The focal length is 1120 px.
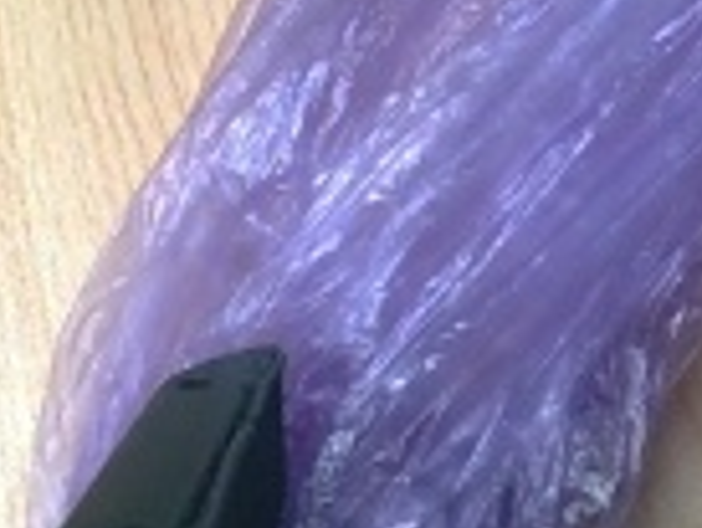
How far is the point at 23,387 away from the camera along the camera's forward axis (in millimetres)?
114

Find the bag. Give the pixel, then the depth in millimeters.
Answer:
(499, 320), 96 millimeters

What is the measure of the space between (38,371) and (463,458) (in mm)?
46

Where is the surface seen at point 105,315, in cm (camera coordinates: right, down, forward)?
(-2.2, 0.5, 10.2)

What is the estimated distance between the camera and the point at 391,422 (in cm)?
9.2

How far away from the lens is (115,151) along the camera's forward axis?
138 mm

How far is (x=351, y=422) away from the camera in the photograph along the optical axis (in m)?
0.09

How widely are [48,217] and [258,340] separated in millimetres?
45

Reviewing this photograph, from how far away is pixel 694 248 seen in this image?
102 millimetres

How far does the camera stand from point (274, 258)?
102mm

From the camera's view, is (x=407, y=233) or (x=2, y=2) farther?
(x=2, y=2)

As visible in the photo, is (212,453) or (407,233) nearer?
(212,453)

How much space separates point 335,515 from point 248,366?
0.045 feet

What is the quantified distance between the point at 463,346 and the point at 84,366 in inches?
1.34

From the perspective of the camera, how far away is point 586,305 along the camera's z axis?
9.7 centimetres

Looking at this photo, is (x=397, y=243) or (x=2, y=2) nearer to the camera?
(x=397, y=243)

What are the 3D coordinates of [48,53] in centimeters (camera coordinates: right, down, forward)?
(-3.8, -2.6, 14.7)

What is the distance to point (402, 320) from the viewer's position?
96 mm
